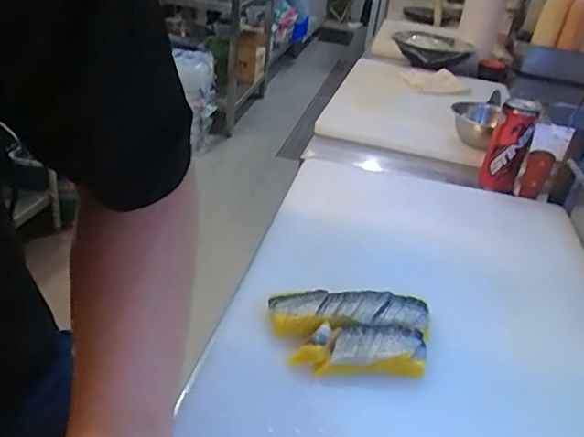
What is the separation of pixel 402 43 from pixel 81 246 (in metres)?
1.68

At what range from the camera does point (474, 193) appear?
33.91 inches

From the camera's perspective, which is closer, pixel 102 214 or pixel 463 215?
pixel 102 214

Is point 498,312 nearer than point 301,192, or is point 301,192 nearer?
point 498,312

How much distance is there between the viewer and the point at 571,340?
57.7 centimetres

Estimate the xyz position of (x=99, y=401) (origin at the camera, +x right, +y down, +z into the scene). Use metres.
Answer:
(-0.111, 0.105, 0.313)

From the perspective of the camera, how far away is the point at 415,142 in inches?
50.67

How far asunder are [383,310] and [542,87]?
1638 mm

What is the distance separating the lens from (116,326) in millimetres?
330

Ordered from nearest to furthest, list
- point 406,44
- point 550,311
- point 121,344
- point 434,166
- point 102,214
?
point 121,344, point 102,214, point 550,311, point 434,166, point 406,44

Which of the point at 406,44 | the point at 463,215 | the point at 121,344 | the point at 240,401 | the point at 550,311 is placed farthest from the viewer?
the point at 406,44

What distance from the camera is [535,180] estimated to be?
881 mm

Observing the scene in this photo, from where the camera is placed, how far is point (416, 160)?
1028 millimetres

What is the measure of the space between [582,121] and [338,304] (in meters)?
0.75

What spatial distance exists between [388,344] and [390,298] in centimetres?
6.4

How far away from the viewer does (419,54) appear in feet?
5.79

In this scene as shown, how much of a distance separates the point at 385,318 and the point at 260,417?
0.16 metres

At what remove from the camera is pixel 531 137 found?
3.101 ft

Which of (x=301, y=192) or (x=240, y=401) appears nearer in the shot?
(x=240, y=401)

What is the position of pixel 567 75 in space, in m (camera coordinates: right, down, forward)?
(1.044, -0.542, 2.063)

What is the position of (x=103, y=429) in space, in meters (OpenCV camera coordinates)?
(-0.106, 0.119, 0.307)

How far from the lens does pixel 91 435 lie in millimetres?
307

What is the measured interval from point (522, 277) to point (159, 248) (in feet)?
1.60
